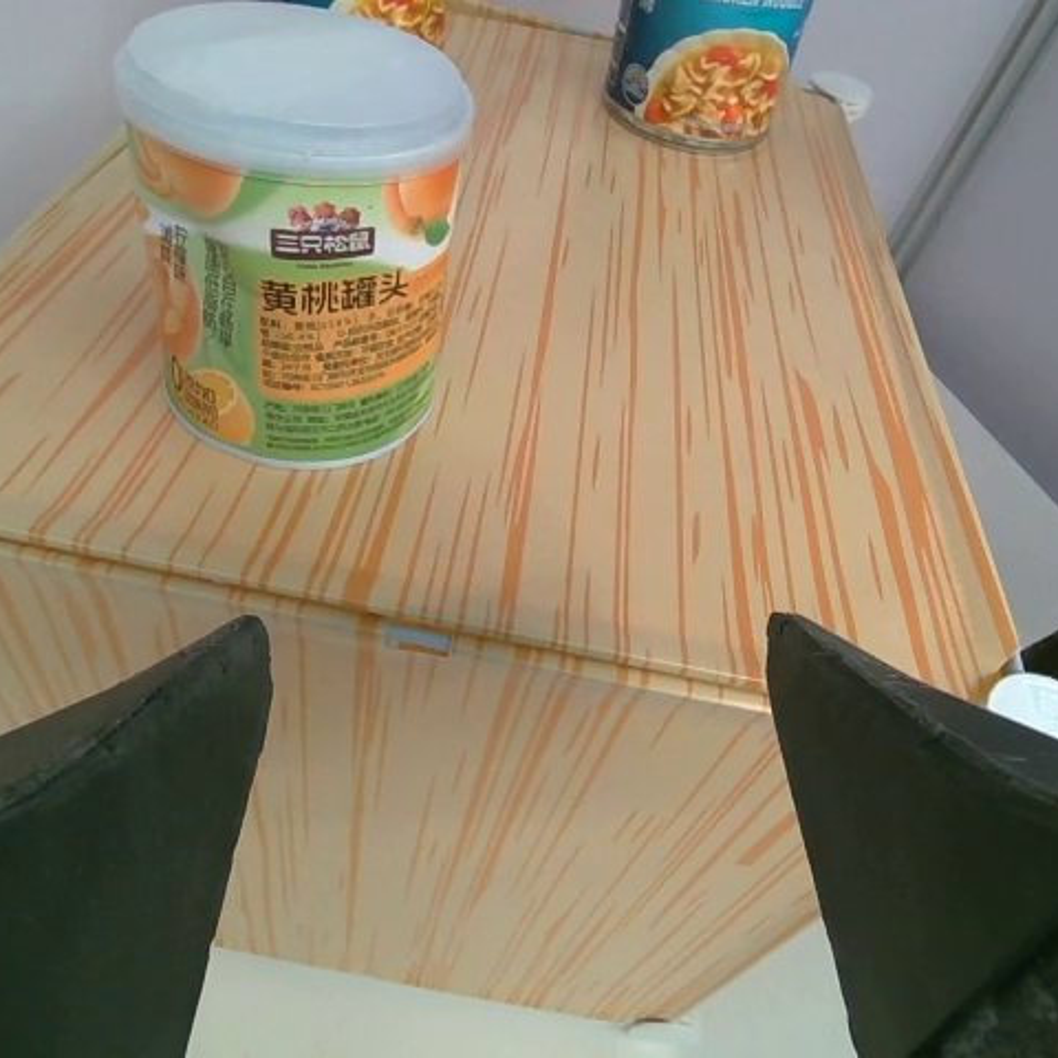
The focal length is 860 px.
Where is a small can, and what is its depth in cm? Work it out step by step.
Position in the image: (695, 76)
Opposite edges: (609, 76), (785, 76)
Apparent size = 785 - 609 = 176 px
Actual size: about 8.0 cm
Depth = focal length * actual size / apparent size = 860 * 8.0 / 176 = 39.1 cm
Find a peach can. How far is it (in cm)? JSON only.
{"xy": [294, 177], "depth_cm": 17.0}
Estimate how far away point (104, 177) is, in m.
0.292
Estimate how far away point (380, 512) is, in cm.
21.6
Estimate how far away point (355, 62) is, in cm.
19.1
